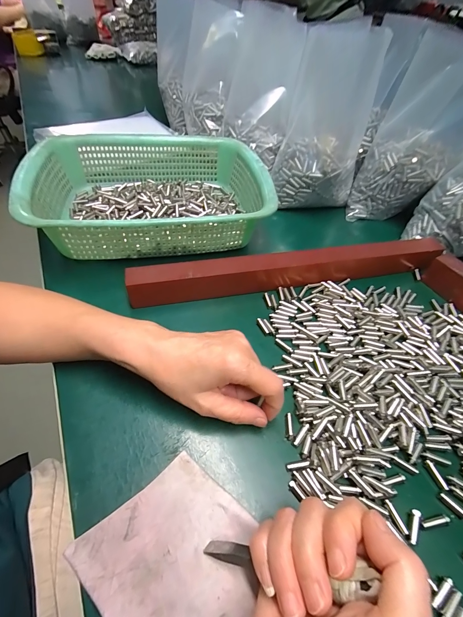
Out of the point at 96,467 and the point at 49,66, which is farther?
the point at 49,66

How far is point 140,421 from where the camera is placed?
230 millimetres

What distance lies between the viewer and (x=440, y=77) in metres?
0.345

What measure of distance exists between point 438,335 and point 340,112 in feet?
1.151

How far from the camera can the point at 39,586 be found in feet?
0.889

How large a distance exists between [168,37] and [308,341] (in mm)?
675

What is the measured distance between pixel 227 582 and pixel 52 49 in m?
1.512

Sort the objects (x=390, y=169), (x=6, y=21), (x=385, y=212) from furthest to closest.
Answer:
(x=6, y=21) → (x=385, y=212) → (x=390, y=169)

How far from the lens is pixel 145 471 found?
20.7 centimetres

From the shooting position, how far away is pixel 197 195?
1.284 ft

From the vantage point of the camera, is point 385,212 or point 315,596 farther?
point 385,212

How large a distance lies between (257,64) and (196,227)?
299mm

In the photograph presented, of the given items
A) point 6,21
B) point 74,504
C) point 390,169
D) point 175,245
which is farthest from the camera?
point 6,21

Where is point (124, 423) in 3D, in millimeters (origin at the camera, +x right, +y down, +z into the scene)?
(-89, 95, 227)

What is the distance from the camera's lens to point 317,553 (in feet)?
0.450

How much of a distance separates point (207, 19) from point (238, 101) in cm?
16.3

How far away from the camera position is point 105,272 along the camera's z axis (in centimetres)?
34.3

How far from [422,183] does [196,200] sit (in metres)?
0.328

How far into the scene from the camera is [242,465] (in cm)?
21.8

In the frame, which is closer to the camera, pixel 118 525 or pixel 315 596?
pixel 315 596

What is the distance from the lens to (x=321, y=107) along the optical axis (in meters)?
0.411

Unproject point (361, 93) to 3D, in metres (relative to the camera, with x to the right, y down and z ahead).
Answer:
(0.187, -0.309, 0.396)

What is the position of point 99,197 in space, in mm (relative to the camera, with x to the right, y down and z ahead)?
(-194, -163, 403)
